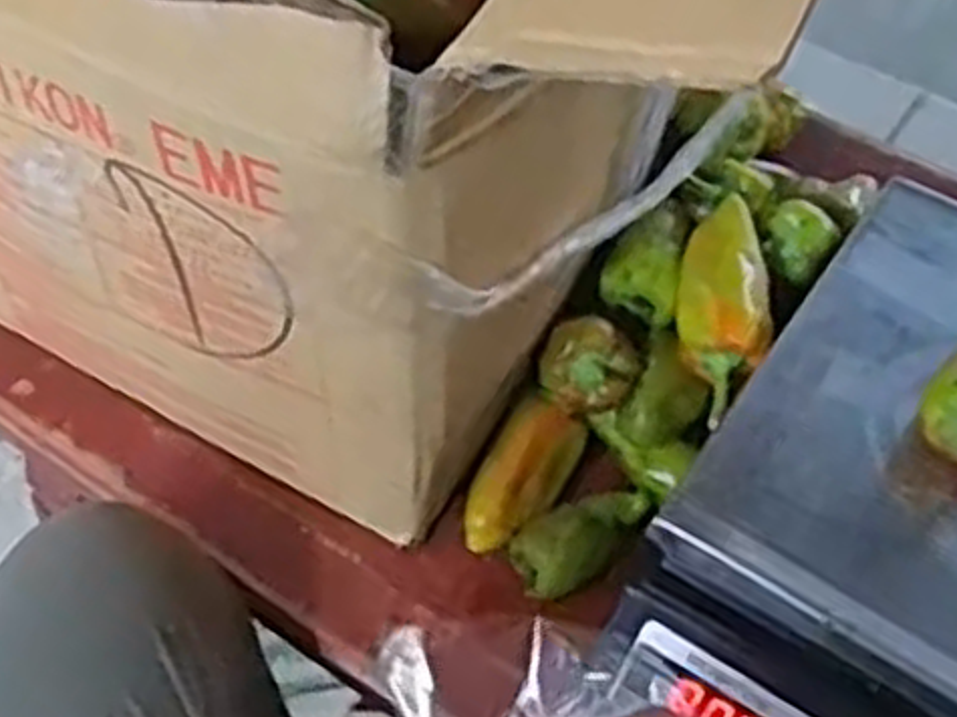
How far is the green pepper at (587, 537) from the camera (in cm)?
63.8
